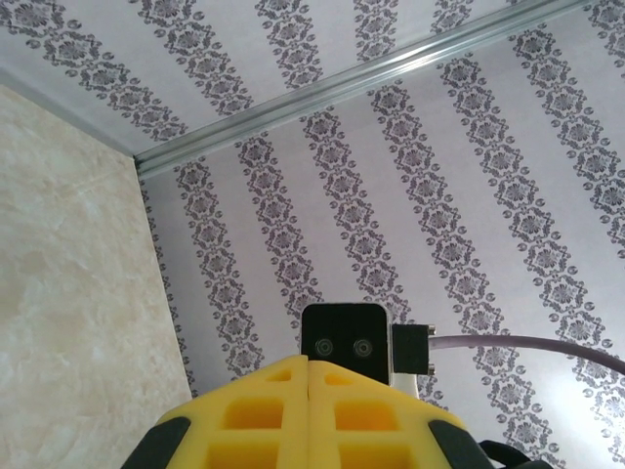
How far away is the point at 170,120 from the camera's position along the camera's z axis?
680mm

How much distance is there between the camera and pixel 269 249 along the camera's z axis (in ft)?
2.32

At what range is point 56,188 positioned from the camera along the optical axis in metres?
0.47

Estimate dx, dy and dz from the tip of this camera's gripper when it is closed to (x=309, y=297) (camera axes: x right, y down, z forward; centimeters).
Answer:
(0.5, 7.1, 58.6)

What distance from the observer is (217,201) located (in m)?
0.74

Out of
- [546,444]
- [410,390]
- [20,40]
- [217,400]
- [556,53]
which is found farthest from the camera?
[556,53]

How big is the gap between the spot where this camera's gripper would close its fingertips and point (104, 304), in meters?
0.47

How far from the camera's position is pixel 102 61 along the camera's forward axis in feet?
1.67

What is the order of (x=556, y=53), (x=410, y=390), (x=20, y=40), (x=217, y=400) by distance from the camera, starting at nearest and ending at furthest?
(x=217, y=400)
(x=410, y=390)
(x=20, y=40)
(x=556, y=53)

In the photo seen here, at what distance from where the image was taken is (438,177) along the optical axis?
67.4 centimetres

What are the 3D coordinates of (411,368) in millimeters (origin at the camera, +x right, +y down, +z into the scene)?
(48, 60, 174)

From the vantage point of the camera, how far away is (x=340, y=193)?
700mm

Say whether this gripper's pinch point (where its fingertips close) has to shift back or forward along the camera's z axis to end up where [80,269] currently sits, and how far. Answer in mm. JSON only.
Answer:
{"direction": "forward", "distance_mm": 366}

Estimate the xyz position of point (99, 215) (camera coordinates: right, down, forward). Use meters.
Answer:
(-0.289, -0.031, 0.534)

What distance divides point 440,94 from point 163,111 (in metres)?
0.49

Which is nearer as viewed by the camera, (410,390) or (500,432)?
(410,390)

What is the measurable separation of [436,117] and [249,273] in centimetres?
44.0

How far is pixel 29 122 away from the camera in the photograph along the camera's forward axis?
46.1 centimetres

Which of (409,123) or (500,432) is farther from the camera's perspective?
(409,123)

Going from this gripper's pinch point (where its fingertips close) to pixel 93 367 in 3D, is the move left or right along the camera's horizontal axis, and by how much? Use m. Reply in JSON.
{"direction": "left", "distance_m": 0.238}

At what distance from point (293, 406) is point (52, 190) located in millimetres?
503

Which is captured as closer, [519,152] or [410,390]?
[410,390]

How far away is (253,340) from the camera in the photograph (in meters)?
0.68

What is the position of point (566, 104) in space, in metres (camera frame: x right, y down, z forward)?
(0.449, -0.230, 0.654)

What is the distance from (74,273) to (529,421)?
688 mm

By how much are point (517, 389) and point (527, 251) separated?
22.2 centimetres

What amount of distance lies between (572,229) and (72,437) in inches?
29.22
